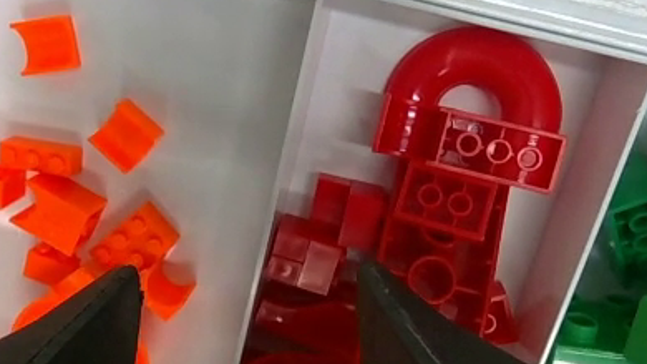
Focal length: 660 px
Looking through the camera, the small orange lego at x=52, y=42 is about 0.197 m away.
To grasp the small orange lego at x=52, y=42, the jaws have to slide left.
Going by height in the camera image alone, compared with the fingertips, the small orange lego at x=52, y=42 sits higher.
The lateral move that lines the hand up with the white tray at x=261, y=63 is 0.003 m right.
